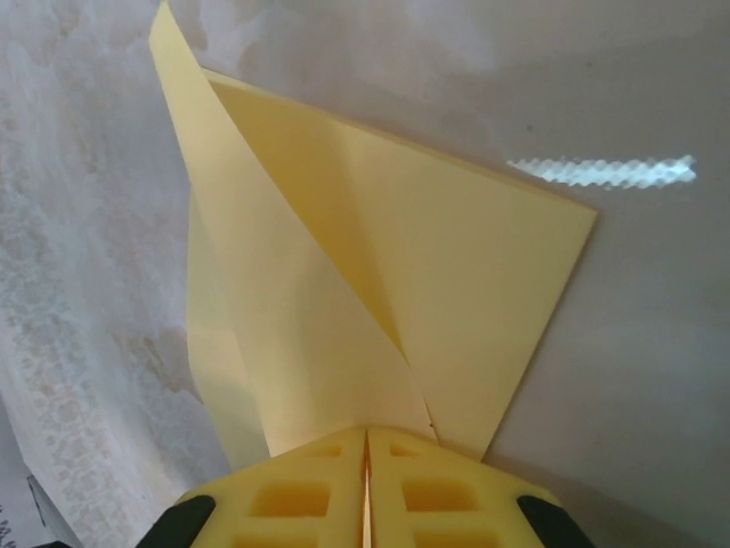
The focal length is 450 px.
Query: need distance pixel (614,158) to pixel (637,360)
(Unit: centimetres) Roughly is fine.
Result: 3 cm
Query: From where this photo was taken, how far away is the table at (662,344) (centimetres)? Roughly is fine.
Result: 6 cm
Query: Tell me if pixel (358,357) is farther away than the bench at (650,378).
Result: yes
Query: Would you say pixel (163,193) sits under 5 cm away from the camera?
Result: no
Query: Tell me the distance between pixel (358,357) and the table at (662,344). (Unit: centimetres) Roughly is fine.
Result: 5 cm
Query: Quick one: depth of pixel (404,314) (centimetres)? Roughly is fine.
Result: 8 cm
